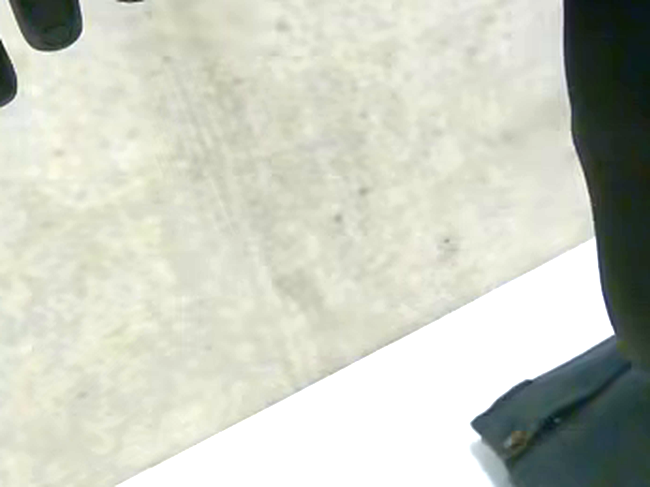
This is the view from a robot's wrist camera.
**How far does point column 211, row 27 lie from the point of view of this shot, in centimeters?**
Approximately 69.7cm

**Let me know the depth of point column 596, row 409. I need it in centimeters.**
Approximately 47.6cm

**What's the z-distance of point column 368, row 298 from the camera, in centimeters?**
Approximately 79.5cm

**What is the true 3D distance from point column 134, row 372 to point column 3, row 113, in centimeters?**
Approximately 26.7cm

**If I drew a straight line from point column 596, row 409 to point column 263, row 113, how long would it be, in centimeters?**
Approximately 41.4cm

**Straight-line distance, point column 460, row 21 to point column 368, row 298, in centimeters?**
Approximately 31.2cm

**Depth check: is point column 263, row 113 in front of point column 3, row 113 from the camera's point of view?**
No

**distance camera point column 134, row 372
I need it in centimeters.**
Approximately 69.9cm

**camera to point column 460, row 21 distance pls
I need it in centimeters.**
Approximately 80.4cm

